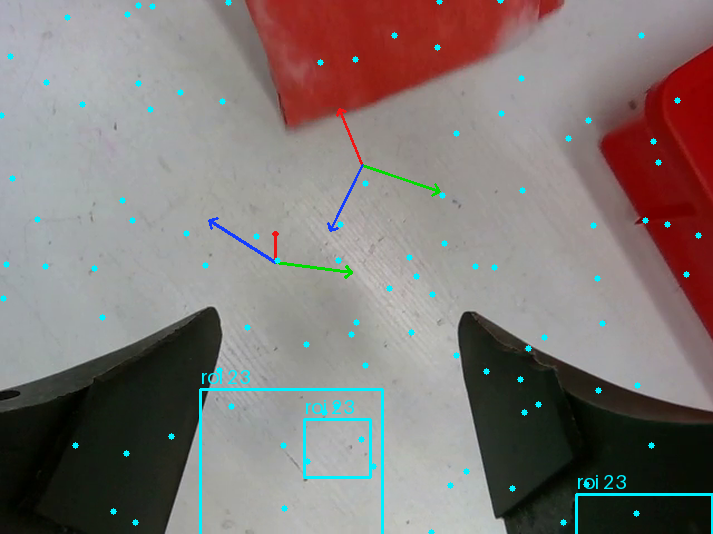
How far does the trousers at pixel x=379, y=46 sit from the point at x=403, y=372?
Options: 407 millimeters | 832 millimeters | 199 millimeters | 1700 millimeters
199 millimeters
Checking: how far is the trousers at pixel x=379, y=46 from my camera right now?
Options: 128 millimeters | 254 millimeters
254 millimeters
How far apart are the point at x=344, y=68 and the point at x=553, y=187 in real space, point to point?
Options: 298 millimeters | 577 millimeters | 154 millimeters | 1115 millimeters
154 millimeters
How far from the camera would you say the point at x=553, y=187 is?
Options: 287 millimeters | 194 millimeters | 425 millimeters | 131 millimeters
287 millimeters
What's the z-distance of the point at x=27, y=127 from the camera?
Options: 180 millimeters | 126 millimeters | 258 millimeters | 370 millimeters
258 millimeters
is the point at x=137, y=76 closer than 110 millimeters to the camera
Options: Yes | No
No
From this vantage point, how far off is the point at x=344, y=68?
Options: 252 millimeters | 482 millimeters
252 millimeters
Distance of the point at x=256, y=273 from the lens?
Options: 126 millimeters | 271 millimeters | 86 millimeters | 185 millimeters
271 millimeters
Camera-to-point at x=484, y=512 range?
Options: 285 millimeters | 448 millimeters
285 millimeters
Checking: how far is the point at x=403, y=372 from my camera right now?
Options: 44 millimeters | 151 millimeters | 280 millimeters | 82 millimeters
280 millimeters
